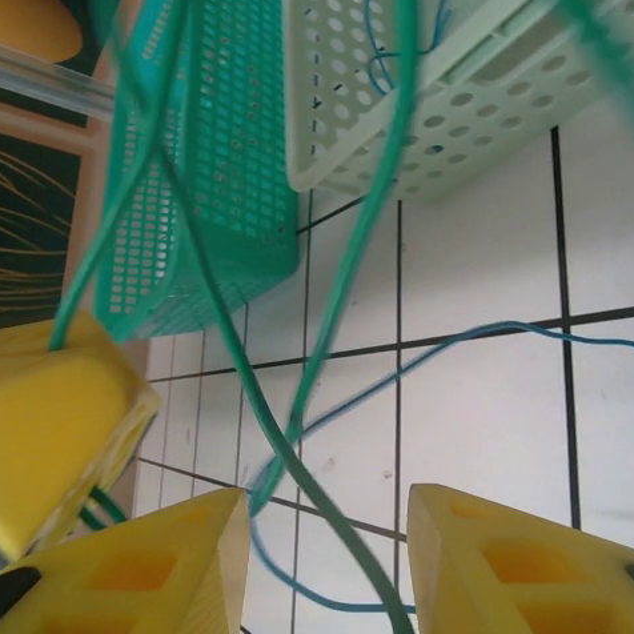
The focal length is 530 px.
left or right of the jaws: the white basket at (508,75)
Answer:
right
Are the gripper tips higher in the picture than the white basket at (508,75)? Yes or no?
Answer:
no
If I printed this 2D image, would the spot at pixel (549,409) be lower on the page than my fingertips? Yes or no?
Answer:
no
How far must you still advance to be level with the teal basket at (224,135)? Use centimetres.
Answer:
about 31.5 cm
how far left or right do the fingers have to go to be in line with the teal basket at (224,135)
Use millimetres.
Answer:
67 mm left
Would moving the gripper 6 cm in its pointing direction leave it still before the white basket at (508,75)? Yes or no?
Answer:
yes
